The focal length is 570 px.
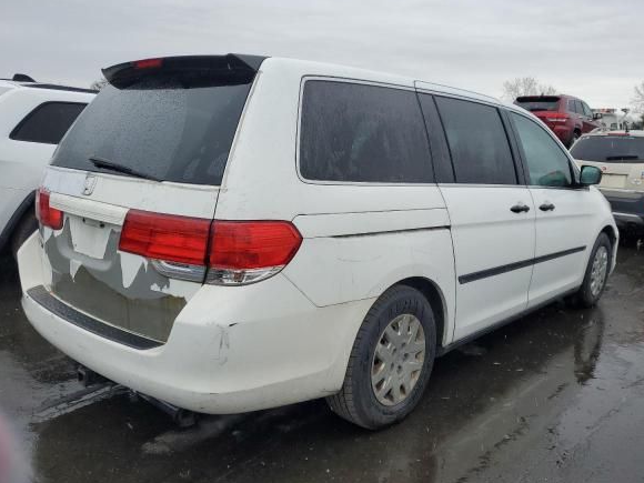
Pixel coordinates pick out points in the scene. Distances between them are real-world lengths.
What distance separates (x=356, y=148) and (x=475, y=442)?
5.28 ft

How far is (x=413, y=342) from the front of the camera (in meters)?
3.00

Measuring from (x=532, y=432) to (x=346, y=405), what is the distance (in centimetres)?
106

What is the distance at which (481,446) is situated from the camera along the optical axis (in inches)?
112

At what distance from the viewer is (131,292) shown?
2416 millimetres

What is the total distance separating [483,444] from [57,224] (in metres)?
2.39

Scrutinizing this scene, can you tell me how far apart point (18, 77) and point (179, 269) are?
5918mm

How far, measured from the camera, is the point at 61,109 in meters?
5.26

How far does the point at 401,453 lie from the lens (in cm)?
278

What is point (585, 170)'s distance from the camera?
4595mm

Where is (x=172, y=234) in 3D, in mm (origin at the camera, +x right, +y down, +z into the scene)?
(-583, -26, 2238)

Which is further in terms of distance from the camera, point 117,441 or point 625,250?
point 625,250

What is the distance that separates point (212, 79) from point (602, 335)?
12.3 feet

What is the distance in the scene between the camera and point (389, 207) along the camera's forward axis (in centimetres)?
272

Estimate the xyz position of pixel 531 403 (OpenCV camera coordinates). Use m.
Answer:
(1.24, 0.96, 3.35)

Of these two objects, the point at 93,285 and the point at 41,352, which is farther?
the point at 41,352

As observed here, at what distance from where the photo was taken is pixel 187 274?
7.33 feet

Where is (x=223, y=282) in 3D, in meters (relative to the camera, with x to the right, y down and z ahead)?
(-0.38, 0.16, 2.20)

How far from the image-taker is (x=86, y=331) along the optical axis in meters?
2.57

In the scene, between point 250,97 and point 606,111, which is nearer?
point 250,97

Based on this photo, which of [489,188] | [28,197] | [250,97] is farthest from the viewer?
[28,197]

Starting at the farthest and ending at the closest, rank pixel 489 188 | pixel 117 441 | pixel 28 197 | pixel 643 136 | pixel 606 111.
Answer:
pixel 606 111 → pixel 643 136 → pixel 28 197 → pixel 489 188 → pixel 117 441

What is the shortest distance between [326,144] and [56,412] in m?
2.04
